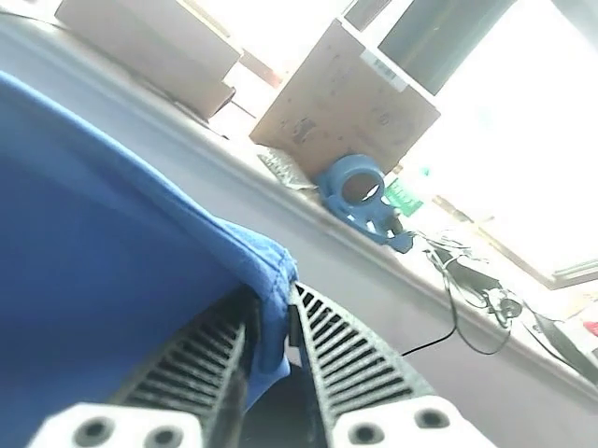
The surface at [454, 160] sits 1.338 m from the camera.
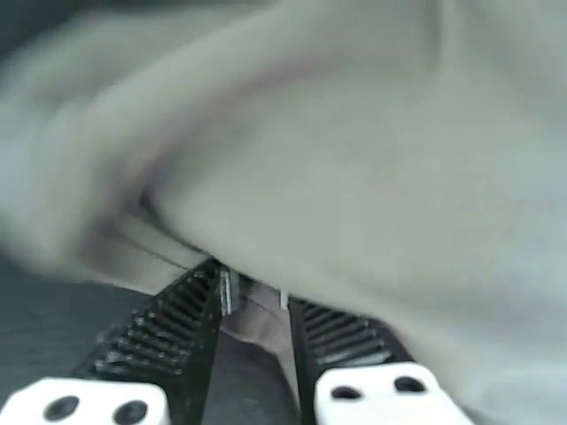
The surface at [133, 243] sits 0.158 m from the camera.
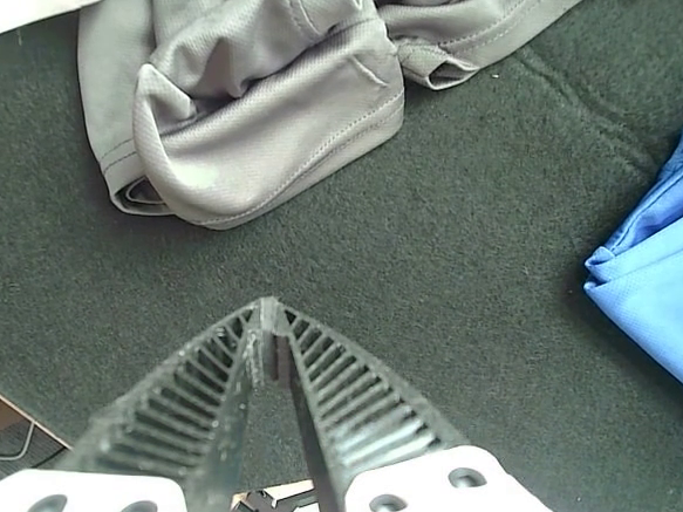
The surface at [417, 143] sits 0.243 m from the camera.
